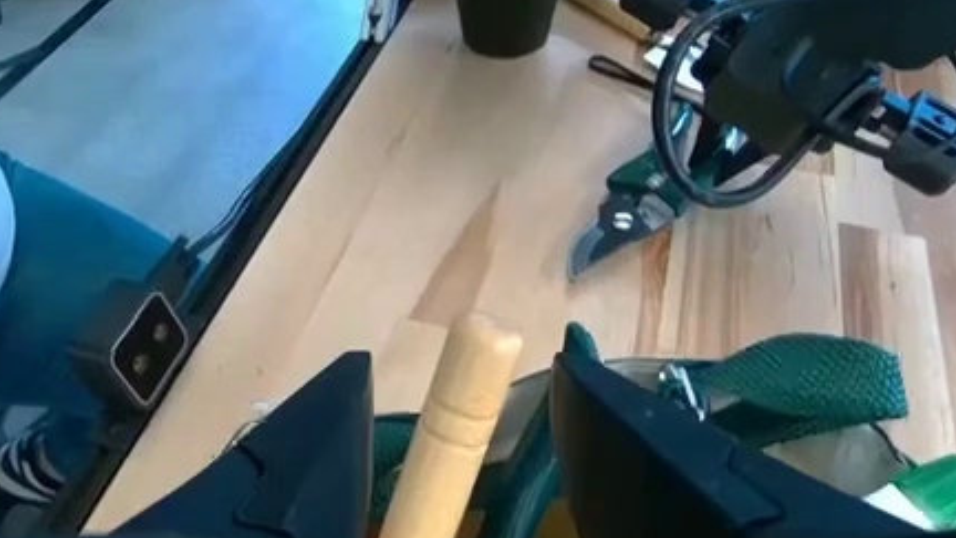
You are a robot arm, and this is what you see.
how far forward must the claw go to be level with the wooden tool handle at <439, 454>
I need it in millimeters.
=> 26mm
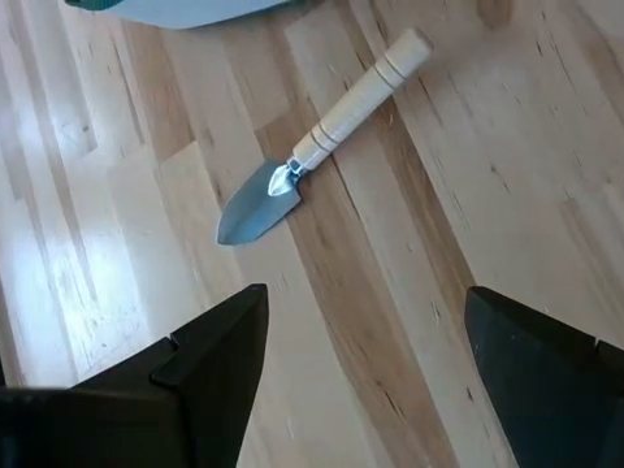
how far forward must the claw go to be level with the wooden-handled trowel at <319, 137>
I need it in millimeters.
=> 144mm
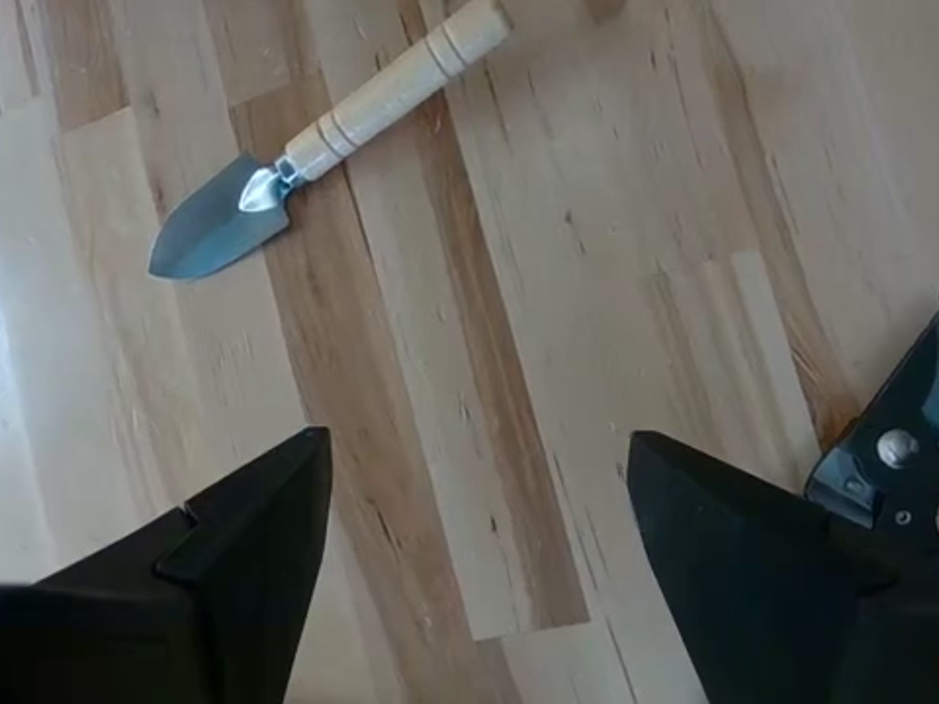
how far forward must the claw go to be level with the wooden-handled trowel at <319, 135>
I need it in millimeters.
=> 155mm
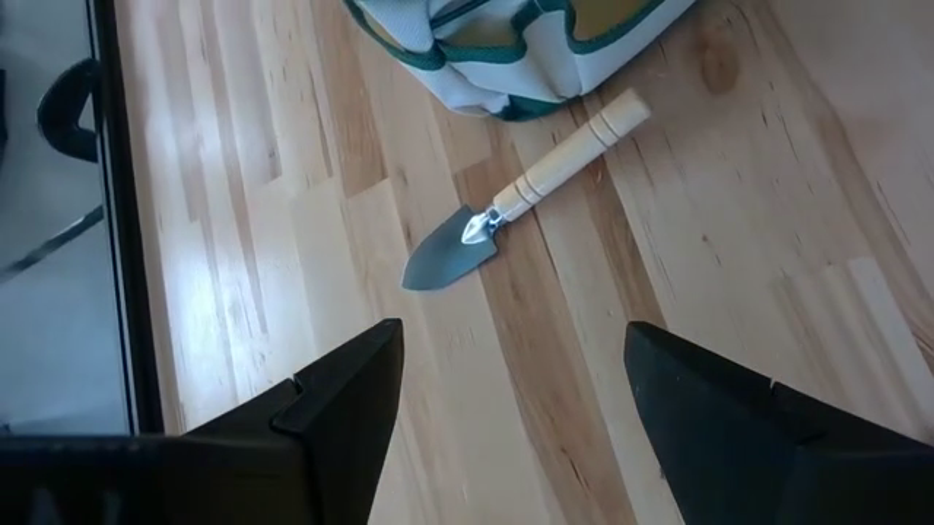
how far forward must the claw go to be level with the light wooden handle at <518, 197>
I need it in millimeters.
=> 158mm
